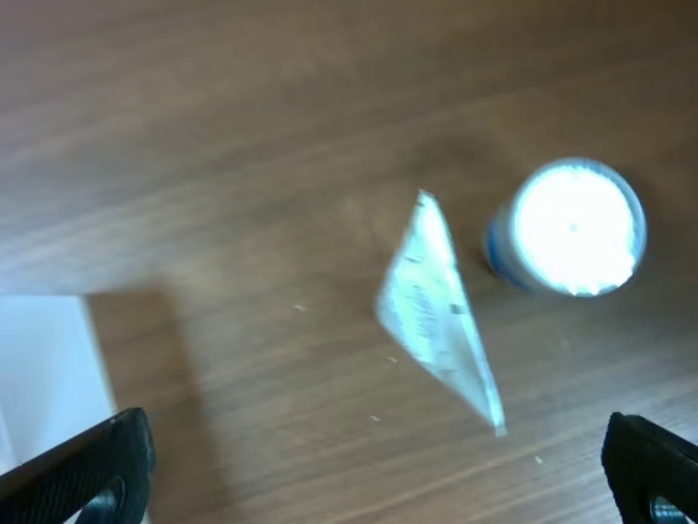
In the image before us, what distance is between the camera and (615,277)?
265 mm

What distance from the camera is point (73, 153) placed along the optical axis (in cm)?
37.2

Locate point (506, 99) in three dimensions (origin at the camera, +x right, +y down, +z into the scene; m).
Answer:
(0.125, -0.127, 0.360)

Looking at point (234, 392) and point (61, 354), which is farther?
point (234, 392)

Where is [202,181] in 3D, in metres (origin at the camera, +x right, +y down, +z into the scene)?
(-0.109, -0.061, 0.366)

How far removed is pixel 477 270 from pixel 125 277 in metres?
0.26

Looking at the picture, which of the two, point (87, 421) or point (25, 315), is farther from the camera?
point (87, 421)

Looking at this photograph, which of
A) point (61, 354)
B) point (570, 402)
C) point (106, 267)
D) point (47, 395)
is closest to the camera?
point (47, 395)

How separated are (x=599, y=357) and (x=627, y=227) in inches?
4.69

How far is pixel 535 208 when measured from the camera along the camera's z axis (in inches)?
10.75

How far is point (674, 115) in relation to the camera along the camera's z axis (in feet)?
1.16

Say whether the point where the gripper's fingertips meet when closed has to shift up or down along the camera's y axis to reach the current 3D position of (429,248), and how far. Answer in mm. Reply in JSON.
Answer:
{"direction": "up", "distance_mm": 39}

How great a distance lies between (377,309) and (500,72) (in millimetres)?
210

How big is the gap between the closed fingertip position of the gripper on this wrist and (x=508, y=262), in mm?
229

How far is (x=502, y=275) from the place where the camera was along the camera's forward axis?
0.34 meters

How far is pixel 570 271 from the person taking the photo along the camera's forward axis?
26.8 centimetres

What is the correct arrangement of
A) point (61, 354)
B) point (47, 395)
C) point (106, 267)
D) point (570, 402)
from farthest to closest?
point (106, 267), point (570, 402), point (61, 354), point (47, 395)

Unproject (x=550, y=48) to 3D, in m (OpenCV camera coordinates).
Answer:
(0.161, -0.170, 0.362)

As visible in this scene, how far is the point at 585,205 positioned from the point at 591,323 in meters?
0.11

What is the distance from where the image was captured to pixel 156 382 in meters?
0.35

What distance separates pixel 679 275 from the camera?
0.34 m

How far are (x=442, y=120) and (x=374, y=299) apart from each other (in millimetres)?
148

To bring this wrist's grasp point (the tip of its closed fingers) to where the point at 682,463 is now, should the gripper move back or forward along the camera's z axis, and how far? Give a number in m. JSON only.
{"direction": "back", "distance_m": 0.027}

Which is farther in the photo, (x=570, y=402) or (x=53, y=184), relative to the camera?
(x=53, y=184)

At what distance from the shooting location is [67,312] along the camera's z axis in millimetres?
340

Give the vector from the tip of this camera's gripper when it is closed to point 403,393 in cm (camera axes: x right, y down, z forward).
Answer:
(3.3, 6.2, 25.1)

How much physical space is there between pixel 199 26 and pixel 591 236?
0.33m
